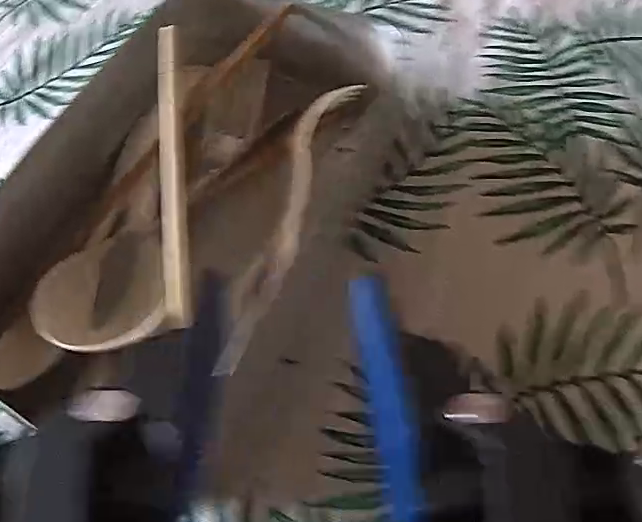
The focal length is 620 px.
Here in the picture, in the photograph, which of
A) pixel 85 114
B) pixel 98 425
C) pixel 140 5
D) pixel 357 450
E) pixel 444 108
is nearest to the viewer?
pixel 98 425

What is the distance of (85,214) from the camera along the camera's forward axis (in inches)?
10.63

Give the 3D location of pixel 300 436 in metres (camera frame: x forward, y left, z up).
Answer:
(0.222, 0.007, -0.065)

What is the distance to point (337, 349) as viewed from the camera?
0.238 m

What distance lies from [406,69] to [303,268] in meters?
0.138

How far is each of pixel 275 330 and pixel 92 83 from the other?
134 mm

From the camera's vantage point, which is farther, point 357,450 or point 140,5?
point 140,5

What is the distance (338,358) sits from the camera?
0.236m

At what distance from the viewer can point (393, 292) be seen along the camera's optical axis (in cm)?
24.8

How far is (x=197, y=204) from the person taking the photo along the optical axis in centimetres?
27.3

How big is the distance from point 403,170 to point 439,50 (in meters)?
0.083

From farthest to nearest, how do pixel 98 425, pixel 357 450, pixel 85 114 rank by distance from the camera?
pixel 85 114
pixel 357 450
pixel 98 425

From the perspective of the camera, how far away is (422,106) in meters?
0.295

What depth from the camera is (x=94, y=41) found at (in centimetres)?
34.0

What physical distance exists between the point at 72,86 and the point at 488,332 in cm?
25.7

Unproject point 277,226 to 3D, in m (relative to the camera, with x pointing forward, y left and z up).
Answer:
(0.265, 0.019, 0.015)

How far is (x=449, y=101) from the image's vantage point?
0.295m

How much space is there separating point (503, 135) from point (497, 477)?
0.235m

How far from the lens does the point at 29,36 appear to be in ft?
1.144

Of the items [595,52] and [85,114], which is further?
[595,52]

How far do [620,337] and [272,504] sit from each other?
0.487 feet

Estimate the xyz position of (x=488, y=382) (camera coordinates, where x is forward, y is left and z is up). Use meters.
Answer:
(0.227, -0.063, -0.048)

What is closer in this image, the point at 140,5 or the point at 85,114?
the point at 85,114
